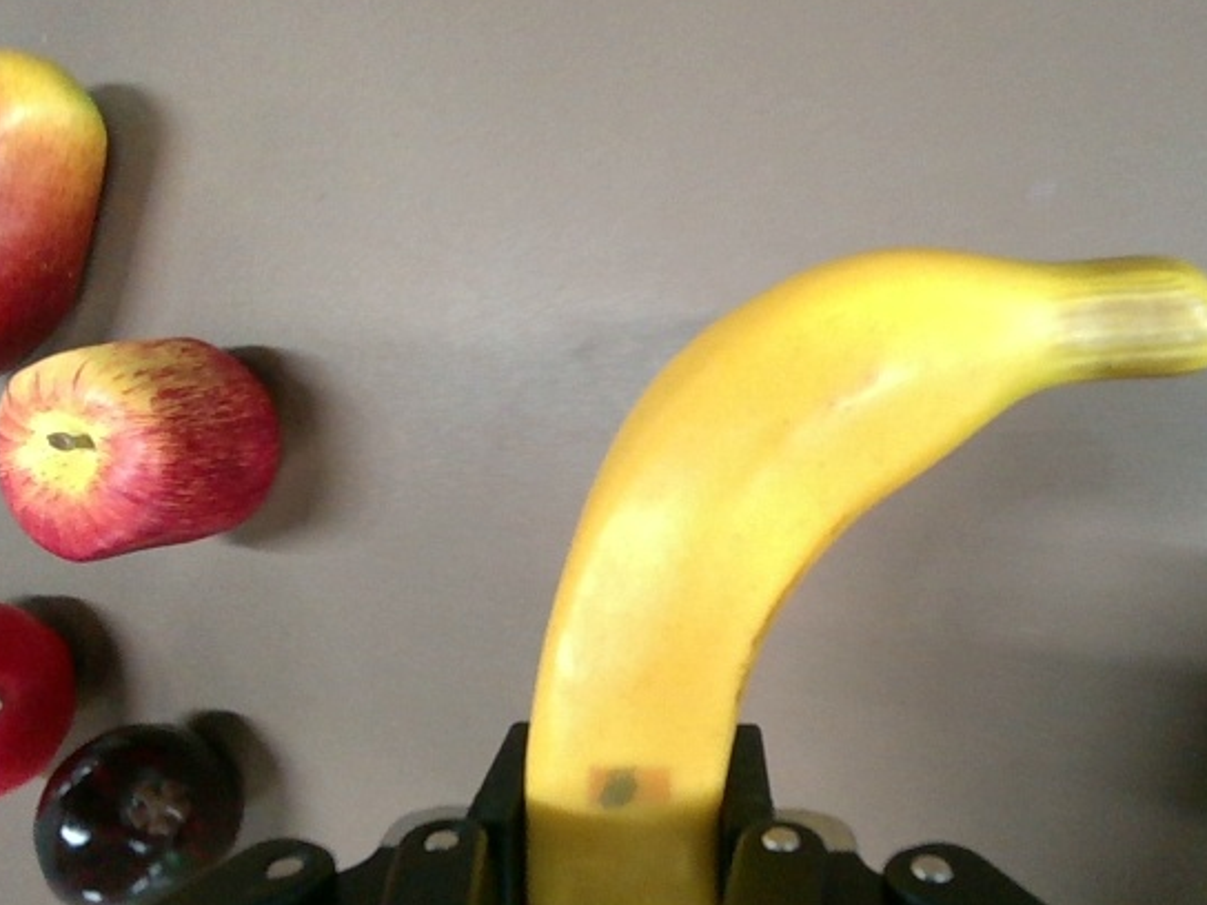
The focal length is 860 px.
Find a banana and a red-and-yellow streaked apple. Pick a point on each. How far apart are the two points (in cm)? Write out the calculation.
Banana: pixel (853, 373), depth ≈ 12.1 cm
Red-and-yellow streaked apple: pixel (129, 444), depth ≈ 24.4 cm
Gap across the image ≈ 18.3 cm
Depth gap = 24.4 − 12.1 = 12.3 cm
Straight-line distance = √(gap across the image² + depth gap²) = √(18.3² + 12.3²) = 22.0 cm
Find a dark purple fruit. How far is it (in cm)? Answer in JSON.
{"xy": [143, 806], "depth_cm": 27.4}
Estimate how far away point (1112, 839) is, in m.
0.24
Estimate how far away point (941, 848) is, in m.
0.11
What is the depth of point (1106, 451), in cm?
23.6
